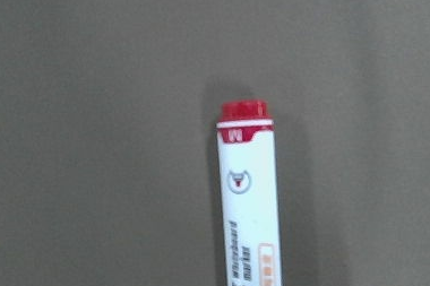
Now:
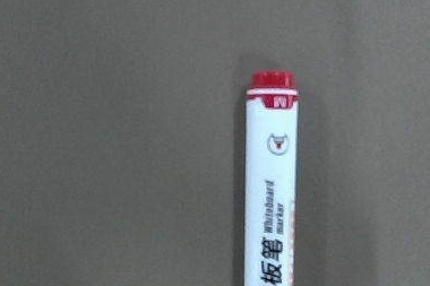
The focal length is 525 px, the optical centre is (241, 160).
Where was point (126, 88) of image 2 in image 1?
[102, 128]
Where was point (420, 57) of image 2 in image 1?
[420, 67]
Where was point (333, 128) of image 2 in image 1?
[331, 152]
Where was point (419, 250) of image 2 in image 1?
out of view
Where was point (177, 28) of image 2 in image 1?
[152, 59]
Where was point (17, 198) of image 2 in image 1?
out of view
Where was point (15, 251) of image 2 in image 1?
out of view
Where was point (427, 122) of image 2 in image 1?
out of view
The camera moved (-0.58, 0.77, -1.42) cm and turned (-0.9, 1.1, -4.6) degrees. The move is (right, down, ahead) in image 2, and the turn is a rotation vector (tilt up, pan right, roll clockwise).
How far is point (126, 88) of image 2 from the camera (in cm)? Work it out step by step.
In image 1: (102, 128)
Lens distortion: small
Without the rotation = (102, 128) rotated by (0.9, -1.1, 4.6) degrees = (94, 108)
Parallax in x = 94 - 126 = -32 px
Pixels from centre = 94 - 241 = -147 px
Depth = (focal length * move right - pixels from centre * move ahead) / parallax = (525 * (-0.58) - (-147) * (-1.42)) / (-32) = (-304.5 - 208.74) / (-32) = -513.24 / (-32) = 16.0 cm
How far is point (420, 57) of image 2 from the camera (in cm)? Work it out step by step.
In image 1: (420, 67)
Lens distortion: small
Without the rotation = (420, 67) rotated by (0.9, -1.1, 4.6) degrees = (416, 73)
Parallax in y = 73 - 57 = 16 px
Pixels from centre = 73 - 160 = -87 px
Depth = (focal length * move down - pixels from centre * move ahead) / parallax = (525 * 0.77 - (-87) * (-1.42)) / 16 = (404.25 - 123.54) / 16 = 280.71 / 16 = 17.5 cm
